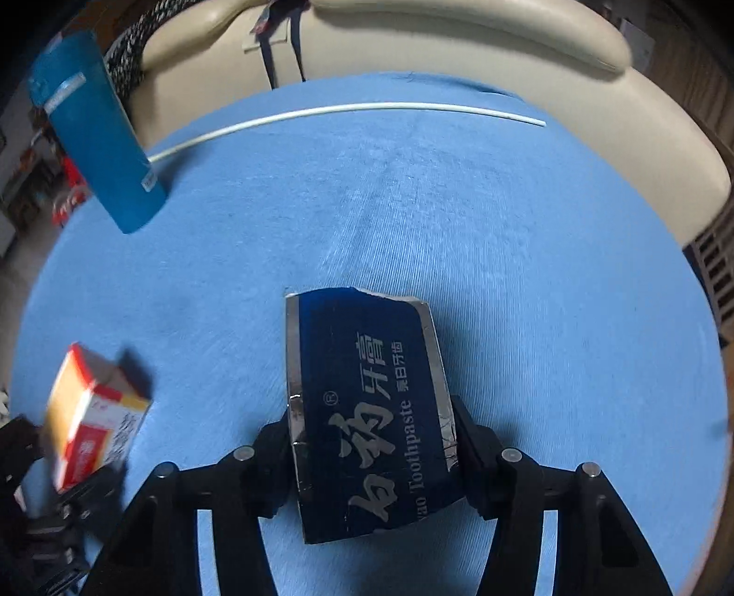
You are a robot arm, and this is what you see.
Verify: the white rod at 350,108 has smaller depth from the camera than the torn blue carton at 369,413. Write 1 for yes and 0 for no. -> 0
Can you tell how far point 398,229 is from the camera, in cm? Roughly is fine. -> Roughly 19 centimeters from the viewpoint.
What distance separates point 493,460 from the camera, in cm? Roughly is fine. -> Looks like 7 centimeters.
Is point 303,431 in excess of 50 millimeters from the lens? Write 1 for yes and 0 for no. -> 1
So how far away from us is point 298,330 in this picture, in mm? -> 99 millimeters, roughly.
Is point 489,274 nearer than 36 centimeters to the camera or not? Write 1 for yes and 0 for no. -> 1
